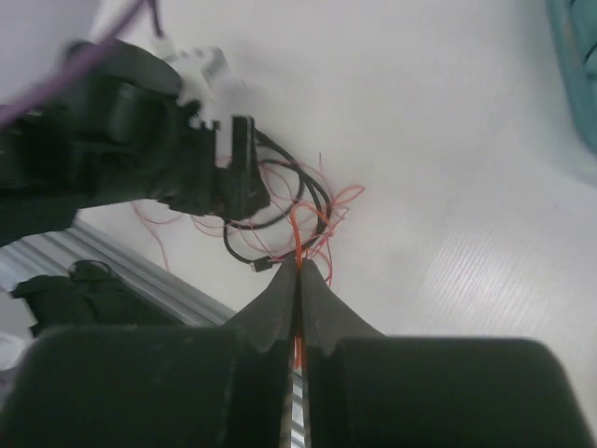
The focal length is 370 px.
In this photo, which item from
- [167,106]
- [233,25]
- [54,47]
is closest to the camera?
[167,106]

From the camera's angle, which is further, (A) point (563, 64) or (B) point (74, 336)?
(A) point (563, 64)

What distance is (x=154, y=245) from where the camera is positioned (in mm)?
496

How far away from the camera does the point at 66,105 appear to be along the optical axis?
0.218 m

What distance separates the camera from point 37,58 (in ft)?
1.907

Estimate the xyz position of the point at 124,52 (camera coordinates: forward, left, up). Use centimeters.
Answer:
(21.9, 10.8, 10.1)

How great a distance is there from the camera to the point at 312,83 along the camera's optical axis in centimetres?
45.0

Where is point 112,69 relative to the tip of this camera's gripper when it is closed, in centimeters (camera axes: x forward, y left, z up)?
(6.8, 11.2, 10.8)

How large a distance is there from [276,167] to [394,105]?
0.511 feet

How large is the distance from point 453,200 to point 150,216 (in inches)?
15.26

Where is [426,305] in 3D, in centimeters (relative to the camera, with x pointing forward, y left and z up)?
(39.3, -13.4, -9.1)

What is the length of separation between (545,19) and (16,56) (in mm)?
713

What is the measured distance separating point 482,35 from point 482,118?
9.2 cm

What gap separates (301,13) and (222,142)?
0.190 meters

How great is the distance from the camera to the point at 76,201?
0.760ft

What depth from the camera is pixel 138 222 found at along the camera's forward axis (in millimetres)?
506

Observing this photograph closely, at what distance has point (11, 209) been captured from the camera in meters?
0.201

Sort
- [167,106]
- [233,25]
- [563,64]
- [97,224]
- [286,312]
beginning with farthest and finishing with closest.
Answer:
[97,224] > [233,25] > [563,64] > [167,106] > [286,312]

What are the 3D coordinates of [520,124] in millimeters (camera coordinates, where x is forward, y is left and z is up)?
(381, -228, 100)

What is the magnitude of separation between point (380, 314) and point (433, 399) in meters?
0.394

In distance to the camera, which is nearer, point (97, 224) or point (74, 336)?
point (74, 336)

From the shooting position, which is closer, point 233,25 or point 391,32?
point 391,32

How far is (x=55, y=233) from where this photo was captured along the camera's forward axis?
21.93 inches

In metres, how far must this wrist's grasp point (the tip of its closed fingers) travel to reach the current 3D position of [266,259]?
0.299

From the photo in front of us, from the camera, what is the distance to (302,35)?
1.510 ft

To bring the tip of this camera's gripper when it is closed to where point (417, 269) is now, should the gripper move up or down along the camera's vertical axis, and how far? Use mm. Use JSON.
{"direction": "down", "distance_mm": 35}

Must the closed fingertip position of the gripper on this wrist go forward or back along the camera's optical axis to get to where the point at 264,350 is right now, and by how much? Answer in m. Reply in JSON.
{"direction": "back", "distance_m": 0.108}
